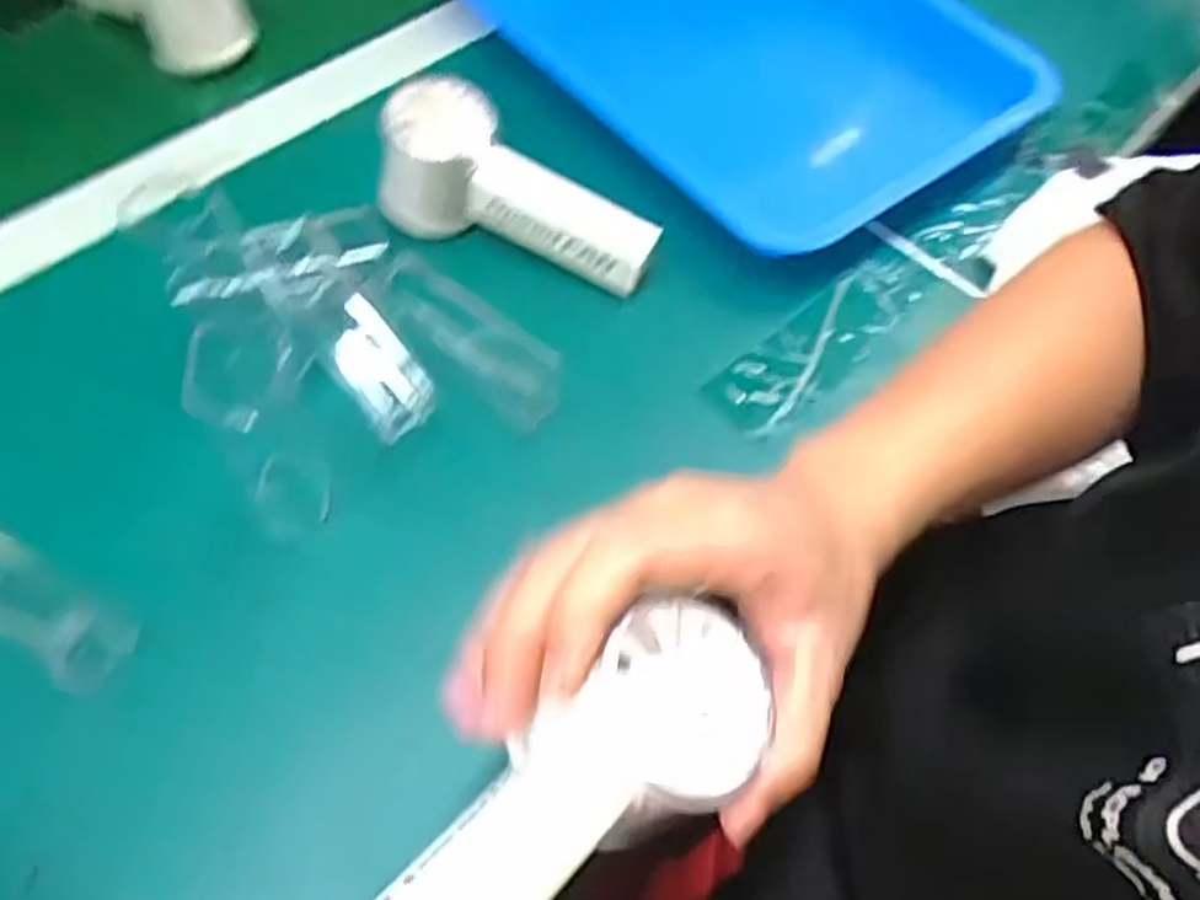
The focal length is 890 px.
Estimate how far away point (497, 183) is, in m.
0.431
